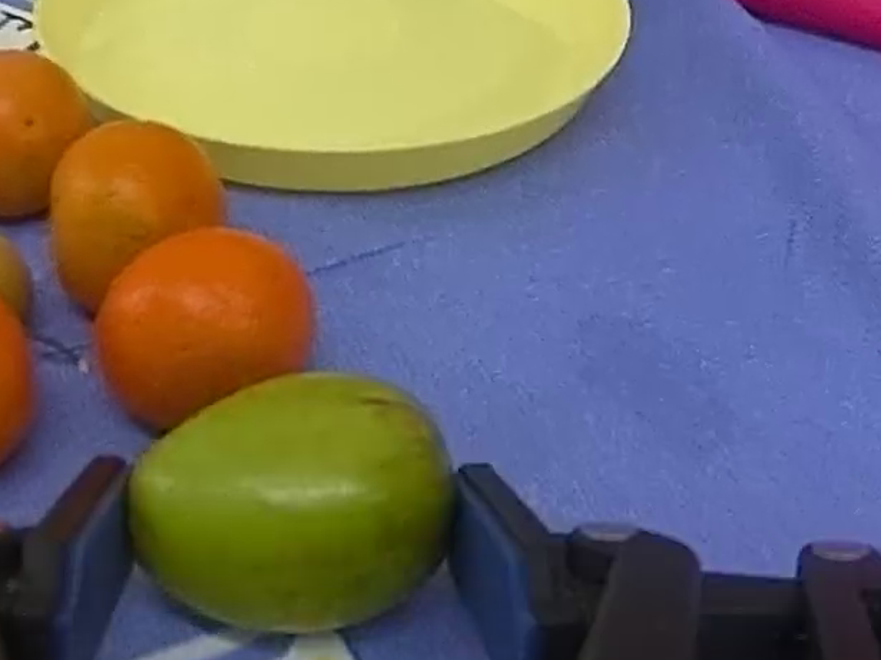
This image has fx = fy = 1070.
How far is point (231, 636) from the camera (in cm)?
16.1
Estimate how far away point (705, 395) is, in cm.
21.3
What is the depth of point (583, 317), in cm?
23.4
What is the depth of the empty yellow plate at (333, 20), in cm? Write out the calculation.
Actual size ≈ 17.9 cm
Opposite edges: (33, 25), (627, 41)
Apparent size = sqrt((627 - 33)^2 + (41 - 25)^2) = 594 px
Depth = focal length * actual size / apparent size = 1070 * 17.9 / 594 = 32.2 cm
